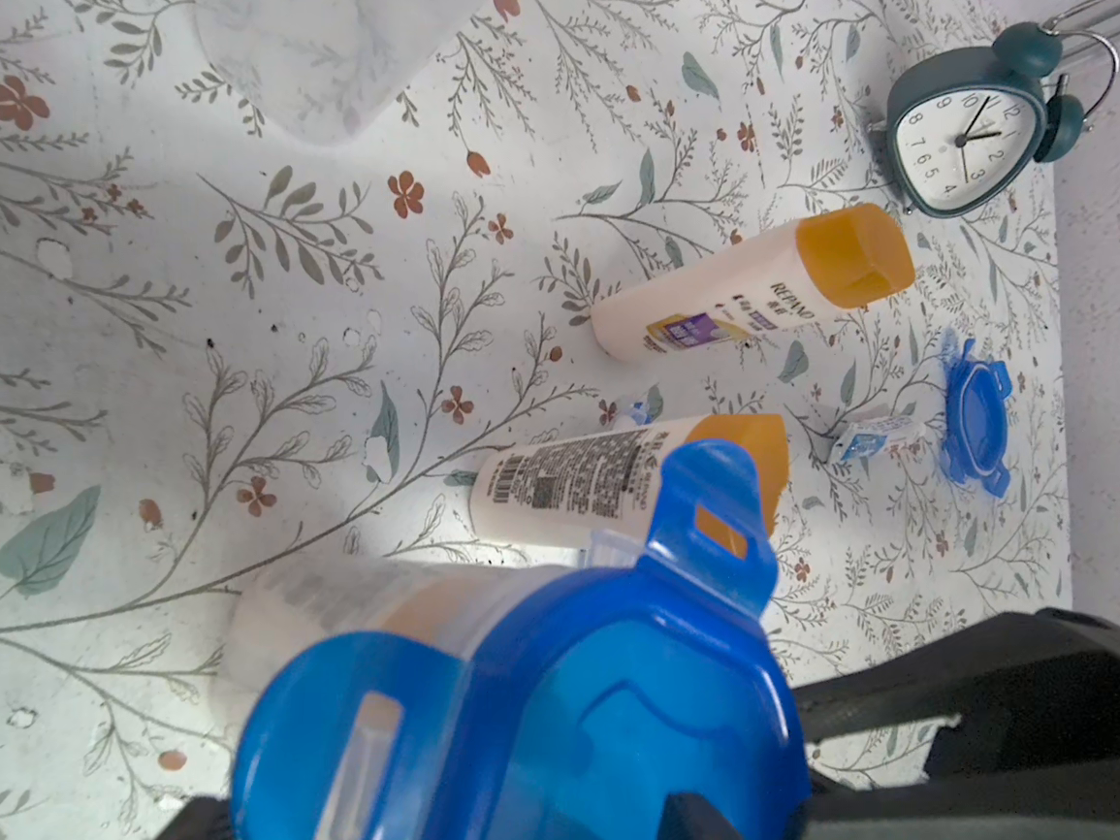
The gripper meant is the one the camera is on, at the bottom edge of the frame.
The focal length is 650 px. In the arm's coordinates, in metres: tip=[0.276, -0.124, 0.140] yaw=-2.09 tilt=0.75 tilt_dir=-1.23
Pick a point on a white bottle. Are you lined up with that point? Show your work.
White bottle: at (733, 301)
Going straight down, the gripper lands at: (463, 830)
Error right in the image: about 0.157 m
Error up in the image: about 0.117 m
Image right, in the arm's axes = (cos(yaw), sin(yaw)) = (cos(-2.09), sin(-2.09)) = (-0.496, -0.868)
Image up, in the arm's axes = (-sin(yaw), cos(yaw)) = (0.868, -0.496)
Move = error right * image right + error up * image up = 0.157 * (-0.496, -0.868) + 0.117 * (0.868, -0.496) = (0.024, -0.194) m
New position = tip + move = (0.276, -0.124) + (0.024, -0.194) = (0.300, -0.318) m
Length of the move = sqrt(0.024^2 + (-0.194)^2) = 0.195 m
Lined up (within 0.02 m)? 0.195 >= 0.02, so no
